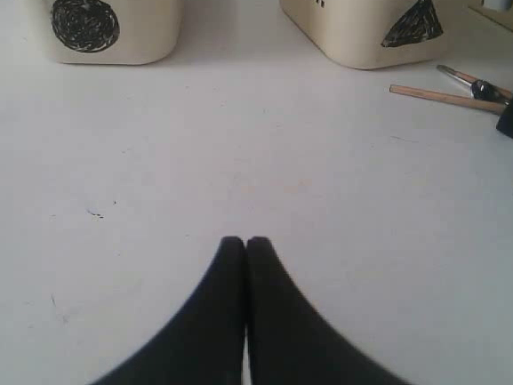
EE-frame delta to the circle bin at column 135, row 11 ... Left 10 cm / up 5 cm / forward 36 cm
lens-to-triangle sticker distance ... 45 cm
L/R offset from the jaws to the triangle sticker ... Right 18 cm
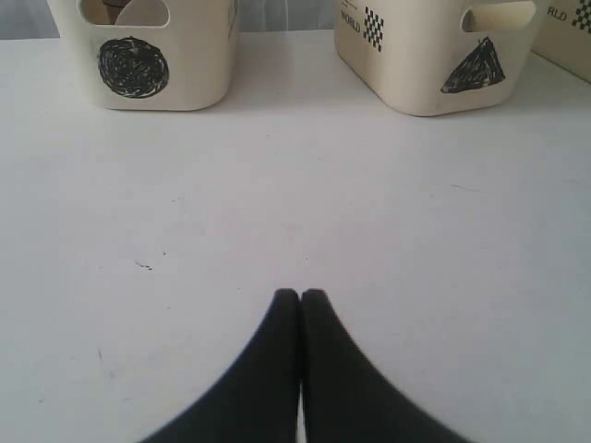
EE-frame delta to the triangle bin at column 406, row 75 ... Right 11 cm / up 3 cm / forward 37 cm
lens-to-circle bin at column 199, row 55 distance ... 44 cm
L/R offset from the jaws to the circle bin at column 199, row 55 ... Left 9 cm
